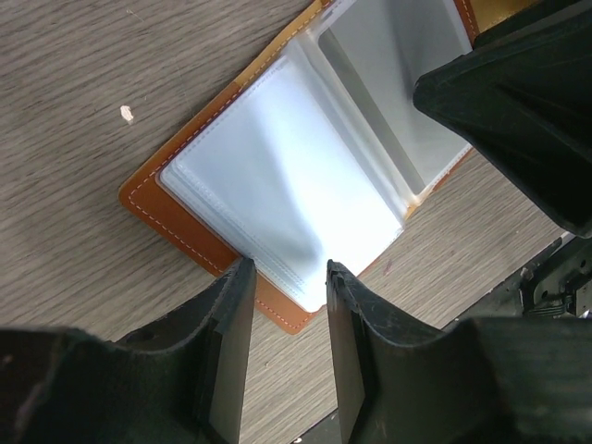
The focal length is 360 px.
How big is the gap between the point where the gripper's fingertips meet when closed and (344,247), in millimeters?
28

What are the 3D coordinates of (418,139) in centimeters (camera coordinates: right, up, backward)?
(5.4, 3.7, -16.0)

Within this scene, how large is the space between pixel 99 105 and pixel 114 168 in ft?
0.07

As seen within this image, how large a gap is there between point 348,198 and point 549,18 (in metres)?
0.09

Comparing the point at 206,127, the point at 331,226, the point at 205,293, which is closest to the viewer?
the point at 205,293

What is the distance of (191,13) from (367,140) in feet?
0.26

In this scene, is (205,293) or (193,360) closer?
(193,360)

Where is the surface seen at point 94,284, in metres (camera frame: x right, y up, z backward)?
(-0.074, -0.022, -0.132)

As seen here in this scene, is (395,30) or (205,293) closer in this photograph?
(205,293)

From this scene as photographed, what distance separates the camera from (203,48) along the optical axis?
0.12m

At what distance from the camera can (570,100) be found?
10.3 centimetres

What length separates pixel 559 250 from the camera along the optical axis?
255 mm

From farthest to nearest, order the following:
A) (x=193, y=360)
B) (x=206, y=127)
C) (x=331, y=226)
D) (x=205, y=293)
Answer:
1. (x=331, y=226)
2. (x=206, y=127)
3. (x=205, y=293)
4. (x=193, y=360)

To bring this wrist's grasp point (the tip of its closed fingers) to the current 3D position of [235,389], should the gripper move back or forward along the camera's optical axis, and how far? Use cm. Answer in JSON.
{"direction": "back", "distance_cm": 4.6}

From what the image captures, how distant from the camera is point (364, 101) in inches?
5.64

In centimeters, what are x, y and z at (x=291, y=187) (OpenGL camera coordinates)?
(-0.2, 1.4, -14.1)

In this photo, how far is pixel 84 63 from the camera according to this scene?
0.11m

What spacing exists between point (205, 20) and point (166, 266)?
8.9cm

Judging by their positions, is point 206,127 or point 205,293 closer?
point 205,293

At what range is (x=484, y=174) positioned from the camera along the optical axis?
198 mm

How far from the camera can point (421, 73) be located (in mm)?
149

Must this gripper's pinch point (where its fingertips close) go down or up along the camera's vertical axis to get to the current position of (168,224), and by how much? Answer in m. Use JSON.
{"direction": "up", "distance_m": 0.018}

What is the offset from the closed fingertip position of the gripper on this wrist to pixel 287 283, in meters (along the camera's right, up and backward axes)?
(-0.001, -0.007, -0.007)

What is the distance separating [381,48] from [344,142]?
0.04 meters

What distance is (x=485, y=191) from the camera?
20.3cm

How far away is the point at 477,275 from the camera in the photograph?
227 mm

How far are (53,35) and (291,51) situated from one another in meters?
0.07
